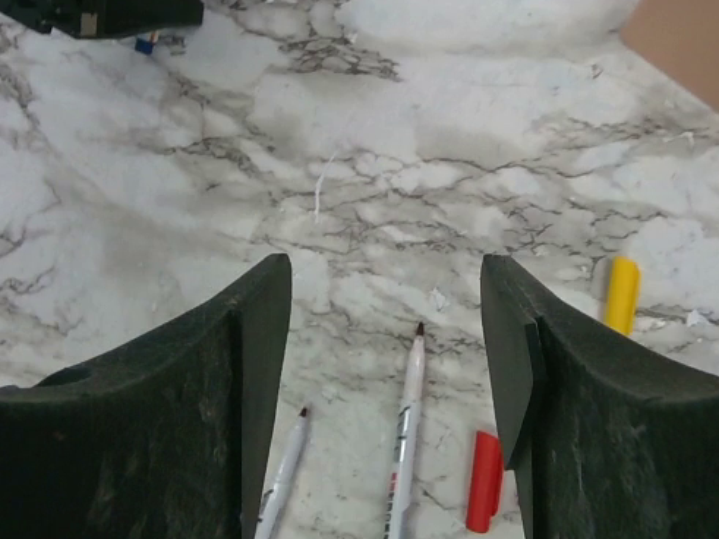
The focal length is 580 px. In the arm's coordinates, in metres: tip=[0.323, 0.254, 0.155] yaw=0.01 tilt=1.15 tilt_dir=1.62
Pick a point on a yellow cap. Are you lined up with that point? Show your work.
Yellow cap: at (618, 293)
Where the gripper would land, going straight down: (417, 307)
Offset right in the picture: about 0.094 m
Offset up in the picture: about 0.003 m
Picture right, in the arm's axes = (cos(yaw), sin(yaw)) = (cos(0.01), sin(0.01)) = (1.000, 0.010)
Picture up, in the arm's axes = (-sin(yaw), cos(yaw)) = (-0.010, 1.000)
Move = offset right * picture right + offset up * picture up = 0.094 * (1.000, 0.010) + 0.003 * (-0.010, 1.000) = (0.094, 0.004) m
Target = tip + move = (0.323, 0.254) + (0.094, 0.004) = (0.417, 0.258) m
Length of the move = sqrt(0.094^2 + 0.004^2) = 0.094 m
Lined up (within 0.02 m)? 0.094 >= 0.02, so no
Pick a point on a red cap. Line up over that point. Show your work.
Red cap: at (483, 481)
Where the gripper would land, going straight down: (417, 307)
Offset right in the picture: about 0.028 m
Offset up in the picture: about -0.077 m
Picture right, in the arm's axes = (cos(yaw), sin(yaw)) = (cos(0.01), sin(0.01)) = (1.000, 0.010)
Picture up, in the arm's axes = (-sin(yaw), cos(yaw)) = (-0.010, 1.000)
Move = offset right * picture right + offset up * picture up = 0.028 * (1.000, 0.010) + (-0.077) * (-0.010, 1.000) = (0.029, -0.077) m
Target = tip + move = (0.323, 0.254) + (0.029, -0.077) = (0.352, 0.177) m
Length of the move = sqrt(0.029^2 + (-0.077)^2) = 0.082 m
Lined up before moving (within 0.02 m)? 0.082 >= 0.02, so no
